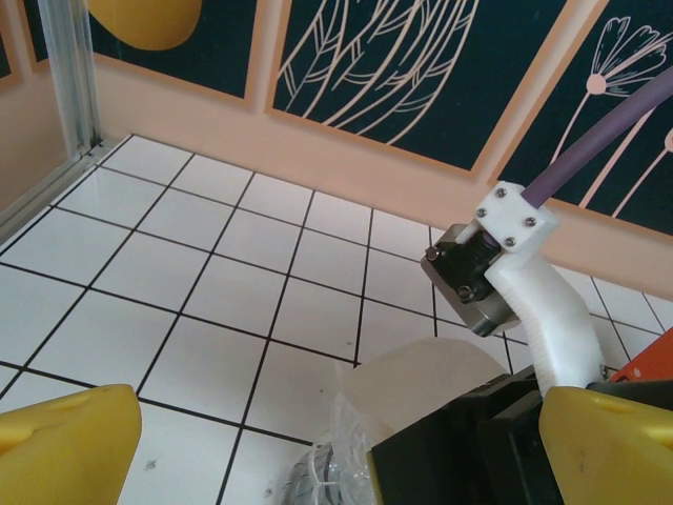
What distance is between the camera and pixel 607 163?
1.940 feet

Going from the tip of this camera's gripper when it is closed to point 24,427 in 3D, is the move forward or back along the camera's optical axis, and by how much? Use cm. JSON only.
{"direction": "back", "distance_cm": 2.3}

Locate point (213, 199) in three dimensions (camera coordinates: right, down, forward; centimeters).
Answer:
(-17.3, -8.0, 59.6)

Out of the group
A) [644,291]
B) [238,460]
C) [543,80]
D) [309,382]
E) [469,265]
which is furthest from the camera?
[644,291]

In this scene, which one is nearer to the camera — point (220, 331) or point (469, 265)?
point (469, 265)

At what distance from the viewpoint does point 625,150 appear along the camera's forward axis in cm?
57.6

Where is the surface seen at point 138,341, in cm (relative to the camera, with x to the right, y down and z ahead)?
(-19.6, 8.6, 41.2)

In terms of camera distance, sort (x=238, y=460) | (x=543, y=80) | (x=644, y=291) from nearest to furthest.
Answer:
1. (x=238, y=460)
2. (x=543, y=80)
3. (x=644, y=291)

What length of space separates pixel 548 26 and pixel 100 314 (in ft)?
1.968

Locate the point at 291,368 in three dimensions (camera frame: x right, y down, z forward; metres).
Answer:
(-0.045, 0.120, 0.437)

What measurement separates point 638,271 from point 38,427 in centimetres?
85.6

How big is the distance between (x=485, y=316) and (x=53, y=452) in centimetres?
12.8

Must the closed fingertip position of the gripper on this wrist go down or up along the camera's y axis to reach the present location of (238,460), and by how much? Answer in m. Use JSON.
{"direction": "down", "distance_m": 0.144}

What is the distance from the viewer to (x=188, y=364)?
409mm

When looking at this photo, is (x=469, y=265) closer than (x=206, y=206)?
Yes

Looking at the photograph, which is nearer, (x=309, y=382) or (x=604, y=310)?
(x=309, y=382)

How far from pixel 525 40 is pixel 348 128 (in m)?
0.248

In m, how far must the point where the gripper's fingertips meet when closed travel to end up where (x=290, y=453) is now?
0.320

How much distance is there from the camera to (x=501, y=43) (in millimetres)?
509

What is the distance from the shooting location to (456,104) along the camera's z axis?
1.850ft

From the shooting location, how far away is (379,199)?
0.675 meters

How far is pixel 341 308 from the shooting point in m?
0.513

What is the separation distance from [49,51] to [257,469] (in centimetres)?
57.4

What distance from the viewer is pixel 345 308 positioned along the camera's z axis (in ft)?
1.690

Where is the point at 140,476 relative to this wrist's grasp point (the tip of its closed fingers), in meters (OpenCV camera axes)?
(-0.157, 0.144, 0.237)

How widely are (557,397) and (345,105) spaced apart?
55.2 cm

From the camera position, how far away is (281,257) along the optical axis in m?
0.550
